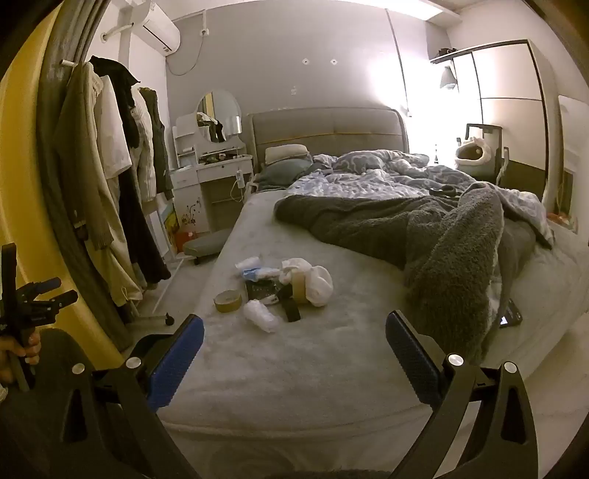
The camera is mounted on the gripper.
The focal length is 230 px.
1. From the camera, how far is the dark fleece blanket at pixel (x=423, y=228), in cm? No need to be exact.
33 cm
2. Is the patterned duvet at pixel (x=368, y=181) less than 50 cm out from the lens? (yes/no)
no
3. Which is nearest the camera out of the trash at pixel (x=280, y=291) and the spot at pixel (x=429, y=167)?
the trash at pixel (x=280, y=291)
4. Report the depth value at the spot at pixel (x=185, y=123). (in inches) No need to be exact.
69 in
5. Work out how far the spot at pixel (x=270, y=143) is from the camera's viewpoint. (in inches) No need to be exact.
72 in
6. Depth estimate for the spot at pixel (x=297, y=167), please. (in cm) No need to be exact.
146 cm
